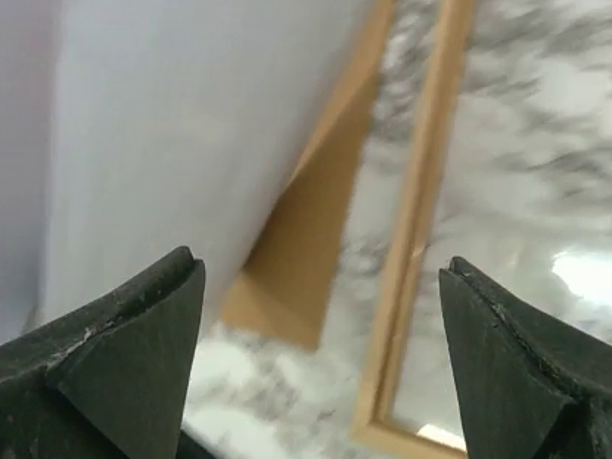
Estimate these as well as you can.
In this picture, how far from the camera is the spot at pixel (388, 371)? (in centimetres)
40.8 cm from the camera.
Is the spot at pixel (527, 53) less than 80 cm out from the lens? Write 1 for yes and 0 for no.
1
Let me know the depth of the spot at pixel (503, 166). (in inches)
15.7 in from the camera.
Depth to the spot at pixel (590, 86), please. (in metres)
The camera is 0.374 m from the spot at pixel (590, 86).
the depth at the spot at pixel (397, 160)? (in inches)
Roughly 17.8 in from the viewpoint.
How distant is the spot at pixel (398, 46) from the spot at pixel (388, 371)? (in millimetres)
I'd say 264 mm.
